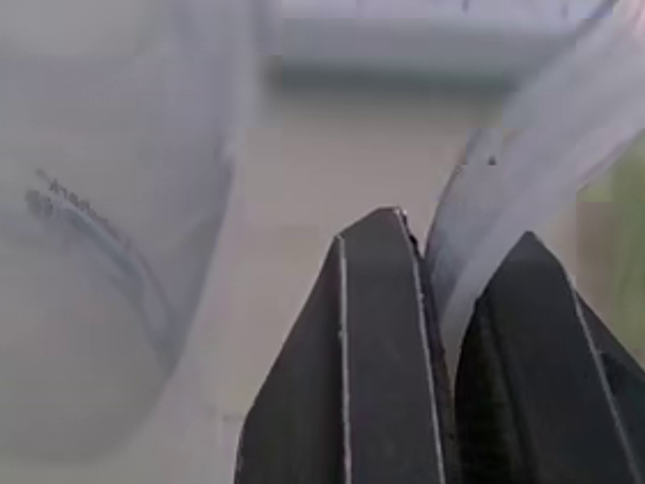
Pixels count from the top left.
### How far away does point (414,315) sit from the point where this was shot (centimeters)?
7.1

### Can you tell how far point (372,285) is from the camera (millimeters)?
73

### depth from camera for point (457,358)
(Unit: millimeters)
75

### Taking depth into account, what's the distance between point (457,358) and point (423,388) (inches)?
0.4

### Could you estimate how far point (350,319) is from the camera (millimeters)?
71

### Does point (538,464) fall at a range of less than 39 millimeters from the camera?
No

